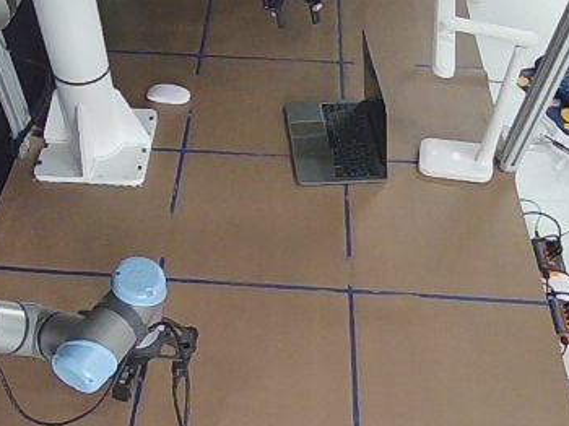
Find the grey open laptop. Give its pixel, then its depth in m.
(347, 140), 1.495 m
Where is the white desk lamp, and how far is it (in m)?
(444, 160), 1.434 m
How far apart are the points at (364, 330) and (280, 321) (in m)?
0.167
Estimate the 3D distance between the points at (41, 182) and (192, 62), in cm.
59.0
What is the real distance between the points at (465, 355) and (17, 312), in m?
0.815
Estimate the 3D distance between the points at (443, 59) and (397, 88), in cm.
52.3
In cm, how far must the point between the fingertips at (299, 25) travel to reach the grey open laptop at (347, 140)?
30.0
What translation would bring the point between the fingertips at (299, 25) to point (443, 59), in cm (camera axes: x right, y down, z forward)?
24.6, 15.9, -20.8
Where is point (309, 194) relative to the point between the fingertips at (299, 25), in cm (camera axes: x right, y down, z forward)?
3.0, 36.3, 6.7
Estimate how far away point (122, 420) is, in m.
1.074
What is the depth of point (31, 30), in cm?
119.3
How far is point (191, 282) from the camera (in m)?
1.247
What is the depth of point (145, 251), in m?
1.297
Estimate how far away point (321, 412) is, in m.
1.083
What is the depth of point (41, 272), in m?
1.263
